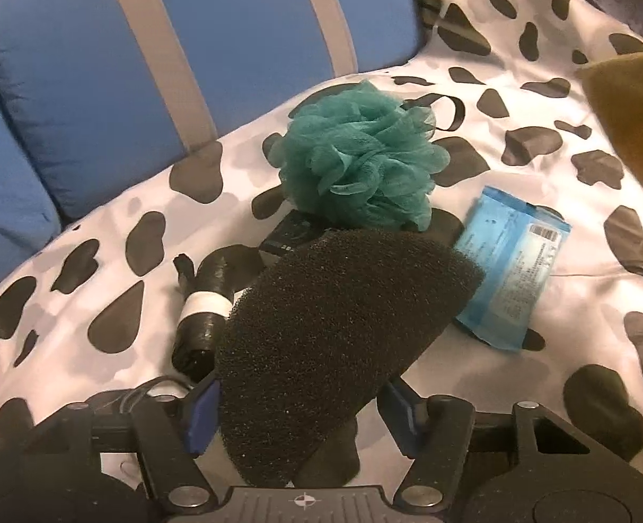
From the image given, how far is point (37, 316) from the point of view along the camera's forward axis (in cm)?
30.8

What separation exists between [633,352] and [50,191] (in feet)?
1.925

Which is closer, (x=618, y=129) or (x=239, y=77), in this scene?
(x=618, y=129)

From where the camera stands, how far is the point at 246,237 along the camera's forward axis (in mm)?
350

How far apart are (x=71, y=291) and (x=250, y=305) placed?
0.907 feet

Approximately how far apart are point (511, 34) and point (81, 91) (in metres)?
0.582

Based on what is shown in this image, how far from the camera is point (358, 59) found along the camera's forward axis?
508 mm

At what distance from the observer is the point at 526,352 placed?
21.9cm

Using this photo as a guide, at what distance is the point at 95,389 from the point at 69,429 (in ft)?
0.720

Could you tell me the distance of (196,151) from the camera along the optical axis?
17.61 inches

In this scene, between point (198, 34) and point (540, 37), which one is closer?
point (198, 34)

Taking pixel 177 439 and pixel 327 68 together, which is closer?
pixel 177 439

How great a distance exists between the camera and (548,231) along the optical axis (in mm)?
266

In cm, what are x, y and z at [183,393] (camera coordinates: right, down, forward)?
(-9.4, 8.9, 24.5)

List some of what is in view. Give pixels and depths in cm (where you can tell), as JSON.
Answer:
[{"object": "teal mesh loofah", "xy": [361, 158]}, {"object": "black foam sponge", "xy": [334, 317], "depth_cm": 13.9}, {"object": "cow-print sheet", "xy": [506, 379], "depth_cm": 21.0}, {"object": "white band", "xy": [207, 302]}, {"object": "blue wipes pack", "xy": [509, 275], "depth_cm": 24.8}, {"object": "small black box", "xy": [289, 238]}]

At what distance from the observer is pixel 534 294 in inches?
9.26

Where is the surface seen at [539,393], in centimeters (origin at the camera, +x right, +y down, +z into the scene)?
(13.1, 7.5, 19.9)

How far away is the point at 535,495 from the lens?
0.170 ft
